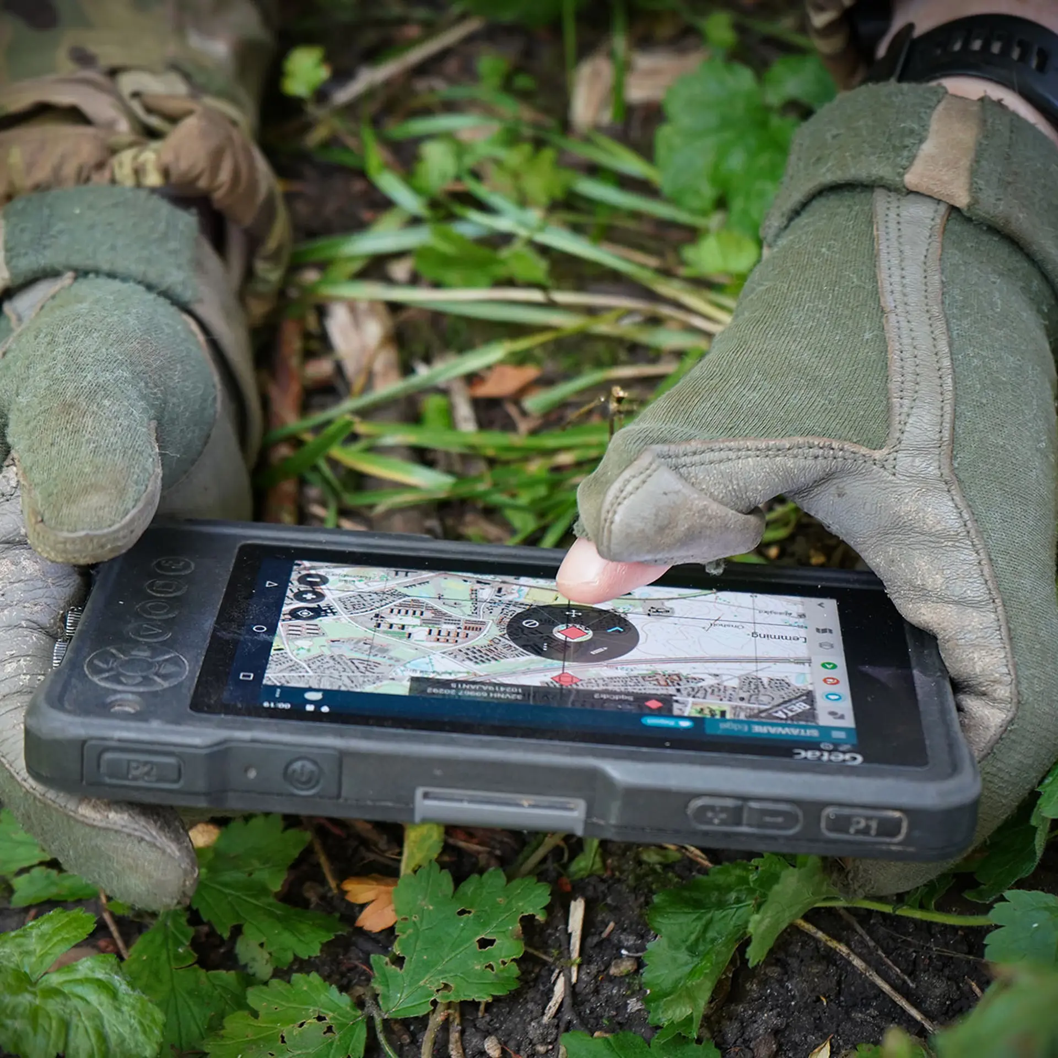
lens-to-rugged tablet located at (x=507, y=693) distance ... 359 mm
the blade of grass located at (x=502, y=296) farther than the plant stem located at (x=911, y=913) by ... 144 mm
depth at the green leaf located at (x=701, y=939) ... 380 mm
the spot at (x=29, y=902) camera distance ... 399 mm
Distance (the blade of grass located at (x=502, y=296), the plant stem located at (x=911, y=913)) ... 222 mm
the spot at (x=964, y=722) camera distance ... 363 mm
depth at the spot at (x=696, y=160) ... 540 mm
